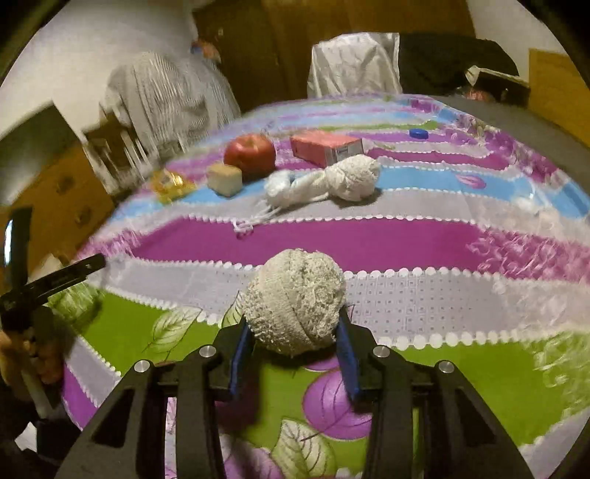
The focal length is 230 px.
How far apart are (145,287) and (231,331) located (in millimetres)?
134

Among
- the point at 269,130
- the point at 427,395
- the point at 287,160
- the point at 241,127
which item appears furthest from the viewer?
the point at 241,127

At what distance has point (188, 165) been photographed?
487 millimetres

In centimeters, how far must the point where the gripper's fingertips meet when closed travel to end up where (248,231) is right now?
9.9

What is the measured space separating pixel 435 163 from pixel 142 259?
380mm

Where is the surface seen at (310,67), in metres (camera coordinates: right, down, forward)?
(0.140, -1.614, 1.494)

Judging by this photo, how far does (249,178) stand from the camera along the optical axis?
1.023ft

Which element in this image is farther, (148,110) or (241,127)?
(148,110)

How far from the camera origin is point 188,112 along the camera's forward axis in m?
1.222

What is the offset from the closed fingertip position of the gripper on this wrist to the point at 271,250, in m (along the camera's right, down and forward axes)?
(-0.019, -0.038, 0.044)

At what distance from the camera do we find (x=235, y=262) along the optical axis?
6.73 inches

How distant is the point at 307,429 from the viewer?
0.246 ft

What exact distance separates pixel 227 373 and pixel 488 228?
0.212m

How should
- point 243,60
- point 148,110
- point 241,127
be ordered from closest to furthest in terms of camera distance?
point 241,127, point 148,110, point 243,60

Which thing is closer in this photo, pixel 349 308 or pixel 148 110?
pixel 349 308

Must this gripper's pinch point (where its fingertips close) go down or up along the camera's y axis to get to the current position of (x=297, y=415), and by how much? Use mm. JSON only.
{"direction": "down", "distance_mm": 35}

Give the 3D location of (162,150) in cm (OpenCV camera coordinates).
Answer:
(-84.2, -64.9, 117.1)

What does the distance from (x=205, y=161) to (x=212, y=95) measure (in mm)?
1655

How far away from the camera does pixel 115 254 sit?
0.235 m

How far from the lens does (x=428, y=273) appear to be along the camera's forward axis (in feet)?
0.396

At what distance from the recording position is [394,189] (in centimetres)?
20.9

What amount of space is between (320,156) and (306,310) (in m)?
0.260

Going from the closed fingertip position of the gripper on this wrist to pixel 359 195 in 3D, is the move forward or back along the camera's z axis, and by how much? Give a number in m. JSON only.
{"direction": "forward", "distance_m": 0.070}

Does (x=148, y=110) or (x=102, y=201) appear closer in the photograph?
(x=102, y=201)

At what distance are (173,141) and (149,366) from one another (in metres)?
1.499

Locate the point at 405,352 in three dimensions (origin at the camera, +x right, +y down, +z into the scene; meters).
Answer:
(0.053, 0.047, 0.091)

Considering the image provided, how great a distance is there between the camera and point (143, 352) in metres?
0.118
